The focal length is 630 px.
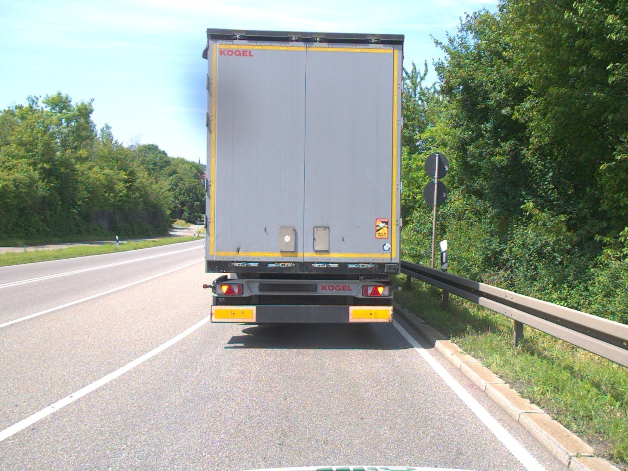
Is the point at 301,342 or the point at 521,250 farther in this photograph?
the point at 521,250

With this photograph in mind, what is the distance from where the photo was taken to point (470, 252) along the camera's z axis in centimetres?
1745

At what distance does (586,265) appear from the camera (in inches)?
478

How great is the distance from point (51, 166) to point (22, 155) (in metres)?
2.34

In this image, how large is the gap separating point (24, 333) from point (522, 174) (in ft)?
37.2

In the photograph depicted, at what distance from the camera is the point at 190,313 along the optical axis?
11.8 metres

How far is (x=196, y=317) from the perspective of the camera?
36.9 feet

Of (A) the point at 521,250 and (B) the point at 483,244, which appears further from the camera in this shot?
(B) the point at 483,244

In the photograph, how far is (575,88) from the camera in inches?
485

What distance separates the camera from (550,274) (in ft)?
41.0

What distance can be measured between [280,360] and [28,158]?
170 ft

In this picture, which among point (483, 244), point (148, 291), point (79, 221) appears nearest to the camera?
point (148, 291)

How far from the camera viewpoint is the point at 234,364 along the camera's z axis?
7.52m

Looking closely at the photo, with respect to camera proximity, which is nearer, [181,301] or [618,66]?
[618,66]

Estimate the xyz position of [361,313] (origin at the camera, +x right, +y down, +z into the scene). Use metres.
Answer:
(0.62, 0.97, 8.26)

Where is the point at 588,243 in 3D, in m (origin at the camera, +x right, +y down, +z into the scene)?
(6.16, 0.18, 14.03)

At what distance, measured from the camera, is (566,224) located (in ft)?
45.0

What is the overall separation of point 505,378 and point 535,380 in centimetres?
28

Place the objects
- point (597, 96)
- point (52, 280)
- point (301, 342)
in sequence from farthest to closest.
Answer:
1. point (52, 280)
2. point (597, 96)
3. point (301, 342)

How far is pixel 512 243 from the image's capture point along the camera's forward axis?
50.8 ft

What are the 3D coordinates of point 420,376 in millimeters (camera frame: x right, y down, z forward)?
(1143, 1452, 6799)

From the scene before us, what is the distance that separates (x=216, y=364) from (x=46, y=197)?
50325mm

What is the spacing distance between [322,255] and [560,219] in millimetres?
6537
